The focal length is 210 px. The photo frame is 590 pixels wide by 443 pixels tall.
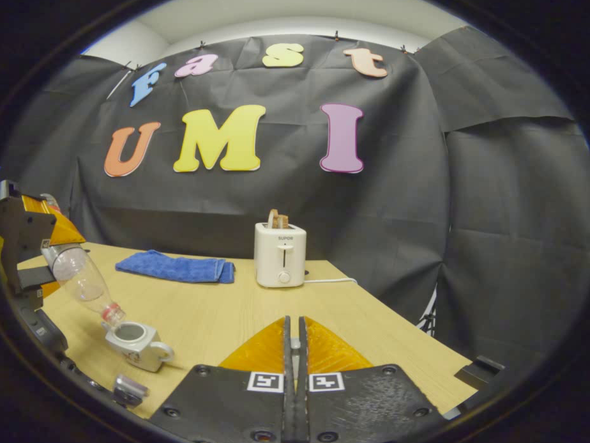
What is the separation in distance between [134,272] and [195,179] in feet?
1.328

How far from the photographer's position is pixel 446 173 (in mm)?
566

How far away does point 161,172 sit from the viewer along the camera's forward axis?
25.69 inches

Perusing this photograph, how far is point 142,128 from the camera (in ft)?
2.080

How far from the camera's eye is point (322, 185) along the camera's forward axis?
0.679m

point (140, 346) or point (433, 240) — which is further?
point (433, 240)

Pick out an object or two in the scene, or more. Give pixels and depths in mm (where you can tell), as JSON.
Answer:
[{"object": "bottle", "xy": [82, 276]}, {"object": "blue cloth", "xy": [175, 267], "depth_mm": 502}, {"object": "teapot", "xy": [136, 342], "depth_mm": 130}, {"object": "toaster", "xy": [280, 254], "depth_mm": 483}]

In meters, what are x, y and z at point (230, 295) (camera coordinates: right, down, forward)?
(-0.143, 0.180, 0.422)

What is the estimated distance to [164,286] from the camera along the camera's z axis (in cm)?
40.3

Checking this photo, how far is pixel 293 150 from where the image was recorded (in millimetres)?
660

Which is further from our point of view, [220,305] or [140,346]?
[220,305]

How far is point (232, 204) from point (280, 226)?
22.1 cm

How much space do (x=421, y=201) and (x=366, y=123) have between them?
35.0 centimetres

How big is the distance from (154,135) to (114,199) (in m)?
0.336

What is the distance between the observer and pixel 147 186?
645 mm

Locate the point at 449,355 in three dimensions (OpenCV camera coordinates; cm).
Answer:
(23.7, 21.6, 18.6)

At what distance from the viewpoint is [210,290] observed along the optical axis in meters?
0.433

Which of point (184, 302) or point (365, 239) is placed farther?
point (365, 239)
